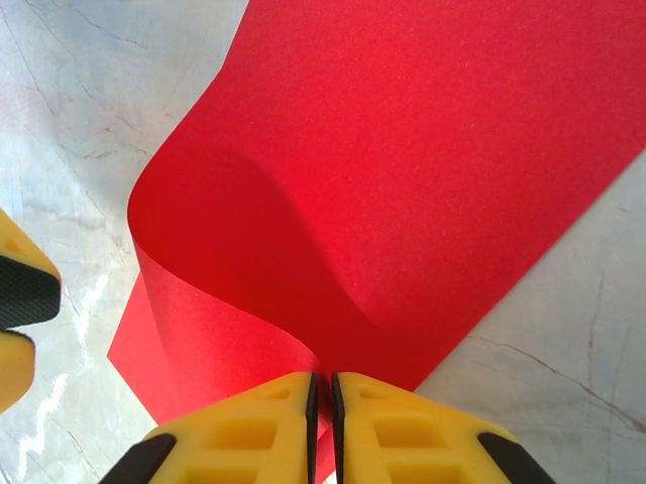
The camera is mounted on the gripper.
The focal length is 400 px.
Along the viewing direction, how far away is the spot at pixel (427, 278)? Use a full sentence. Along the camera's viewing axis, the spot at pixel (427, 278) is 3.5 inches out.
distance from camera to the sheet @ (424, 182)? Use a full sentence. The camera is separated from the sheet @ (424, 182) by 3.4 inches.
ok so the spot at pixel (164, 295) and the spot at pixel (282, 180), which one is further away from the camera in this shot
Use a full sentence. Looking at the spot at pixel (164, 295) and the spot at pixel (282, 180), the one further back is the spot at pixel (164, 295).
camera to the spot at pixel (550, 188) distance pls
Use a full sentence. In camera coordinates, the spot at pixel (550, 188) has a depth of 3.0 inches.
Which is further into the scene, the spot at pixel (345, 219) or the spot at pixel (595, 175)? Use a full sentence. Of the two, the spot at pixel (345, 219) and the spot at pixel (595, 175), the farther is the spot at pixel (345, 219).
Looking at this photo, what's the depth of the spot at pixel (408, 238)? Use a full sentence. Along the camera's viewing axis, the spot at pixel (408, 238) is 3.6 inches out.
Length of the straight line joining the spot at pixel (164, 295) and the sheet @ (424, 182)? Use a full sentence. The Euclidean distance from the spot at pixel (164, 295) to the sheet @ (424, 182) measures 3.9 inches.
